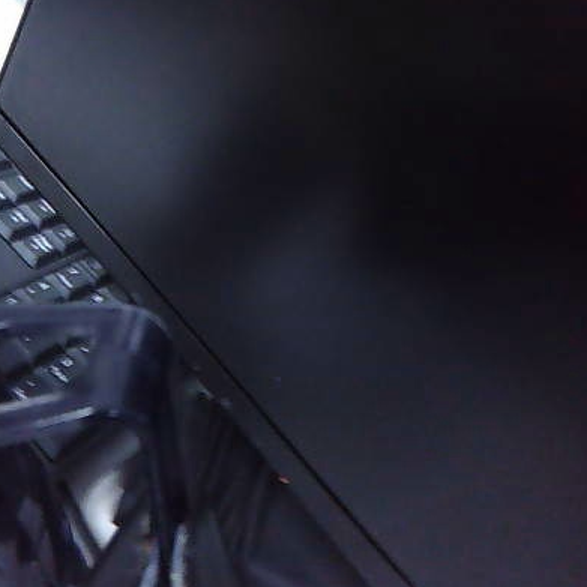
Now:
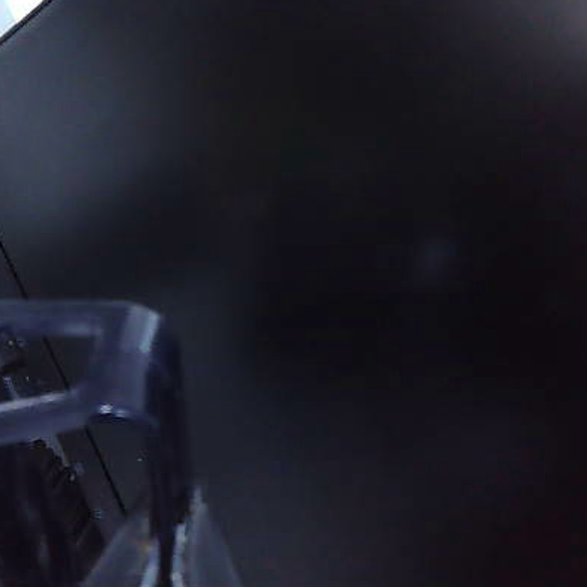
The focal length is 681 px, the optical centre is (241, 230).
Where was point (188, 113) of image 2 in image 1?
[208, 8]
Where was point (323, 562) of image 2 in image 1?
[503, 436]
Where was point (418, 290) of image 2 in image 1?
[511, 98]
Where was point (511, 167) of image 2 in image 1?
out of view
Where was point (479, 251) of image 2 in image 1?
[570, 22]
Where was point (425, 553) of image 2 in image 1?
out of view
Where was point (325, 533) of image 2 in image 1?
[494, 405]
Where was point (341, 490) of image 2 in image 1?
[497, 352]
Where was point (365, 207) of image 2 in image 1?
[421, 28]
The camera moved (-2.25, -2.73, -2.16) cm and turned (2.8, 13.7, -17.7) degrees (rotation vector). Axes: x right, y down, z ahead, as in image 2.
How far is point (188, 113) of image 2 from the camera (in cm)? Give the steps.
Same point in image 1: (208, 8)
Lens distortion: small
Without the rotation = (208, 8) rotated by (-2.8, -13.7, 17.7) degrees = (111, 13)
Disparity in y = 13 - 113 = -100 px
Pixels from centre = 13 - 230 = -217 px
Depth = (focal length * move down - pixels from centre * move ahead) / disparity = (681 * (-2.73) - (-217) * (-2.16)) / (-100) = (-1859.13 - 468.72) / (-100) = -2327.85 / (-100) = 23.3 cm
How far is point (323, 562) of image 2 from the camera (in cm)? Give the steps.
Same point in image 1: (503, 436)
Lens distortion: small
Without the rotation = (503, 436) rotated by (-2.8, -13.7, 17.7) degrees = (258, 505)
Disparity in x = 258 - 323 = -65 px
Pixels from centre = 258 - 241 = 17 px
Depth = (focal length * move right - pixels from centre * move ahead) / disparity = (681 * (-2.25) - 17 * (-2.16)) / (-65) = (-1532.25 - (-36.72)) / (-65) = -1495.53 / (-65) = 23.0 cm
